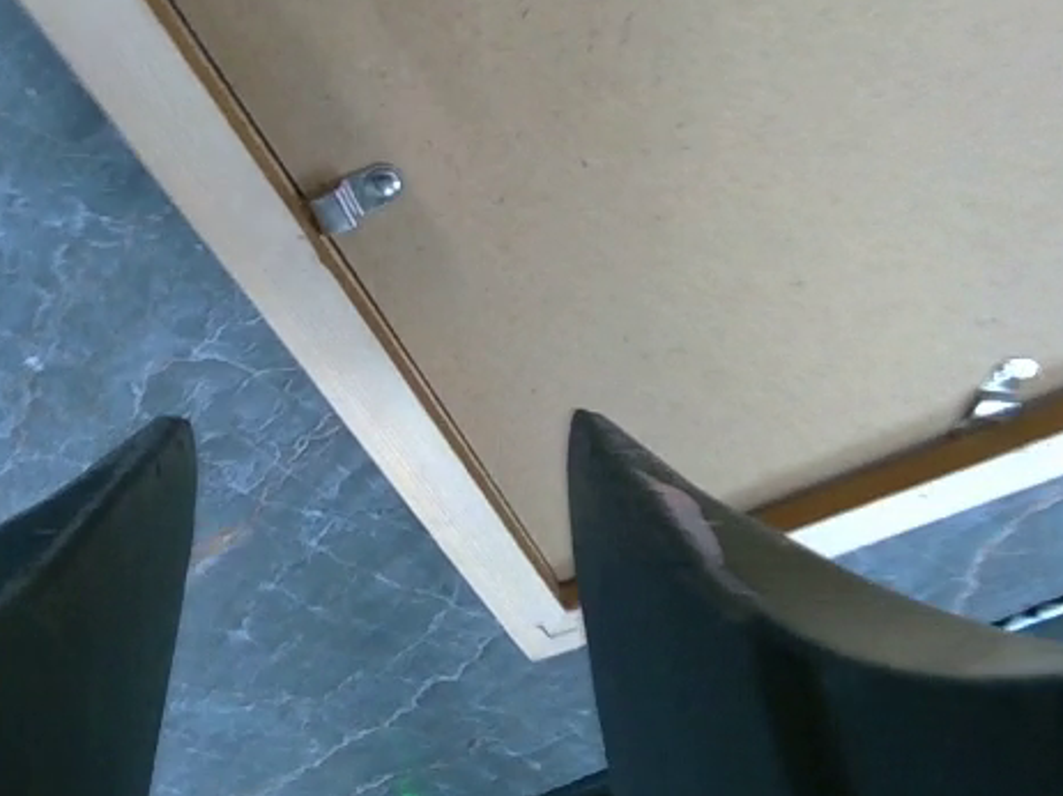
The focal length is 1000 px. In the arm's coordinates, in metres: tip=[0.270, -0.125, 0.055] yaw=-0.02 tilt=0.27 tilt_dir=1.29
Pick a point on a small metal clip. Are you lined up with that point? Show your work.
Small metal clip: pixel (355, 194)
Where the gripper would land: (367, 325)
Error right in the image ≈ -0.001 m
Error up in the image ≈ 0.021 m
Image right, in the arm's axes = (cos(yaw), sin(yaw)) = (cos(-0.02), sin(-0.02)) = (1.000, -0.020)
Image up, in the arm's axes = (-sin(yaw), cos(yaw)) = (0.020, 1.000)
Move = error right × image right + error up × image up = -0.001 × (1.000, -0.020) + 0.021 × (0.020, 1.000) = (-0.001, 0.021) m
Target = tip + move = (0.270, -0.125) + (-0.001, 0.021) = (0.269, -0.104) m
Distance to move = √((-0.001)² + 0.021²) = 0.021 m
Lined up (within 0.02 m)? 0.021 ≥ 0.02, so no
